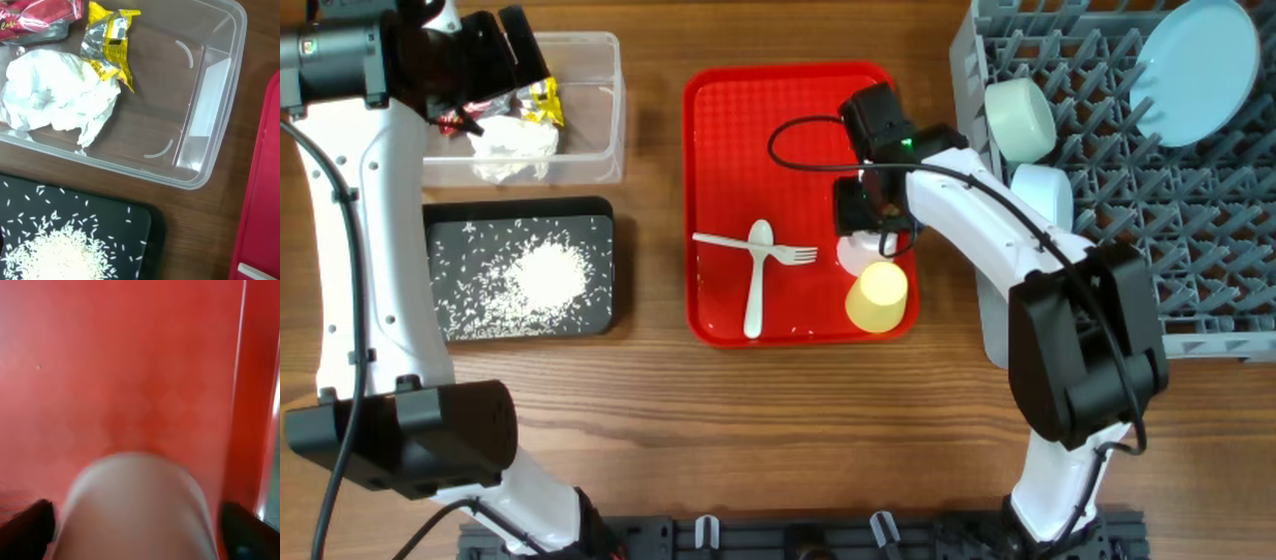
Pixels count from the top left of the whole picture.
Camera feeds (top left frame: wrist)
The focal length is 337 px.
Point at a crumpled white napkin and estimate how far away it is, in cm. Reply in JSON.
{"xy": [58, 93], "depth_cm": 35.2}
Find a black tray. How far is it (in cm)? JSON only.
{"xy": [134, 220], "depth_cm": 37.3}
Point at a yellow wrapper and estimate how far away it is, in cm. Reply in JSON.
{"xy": [110, 42], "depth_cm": 35.4}
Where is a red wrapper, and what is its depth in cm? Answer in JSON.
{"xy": [26, 18], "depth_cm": 34.7}
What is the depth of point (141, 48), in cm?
40.5
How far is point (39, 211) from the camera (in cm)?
35.6
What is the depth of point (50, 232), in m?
0.355
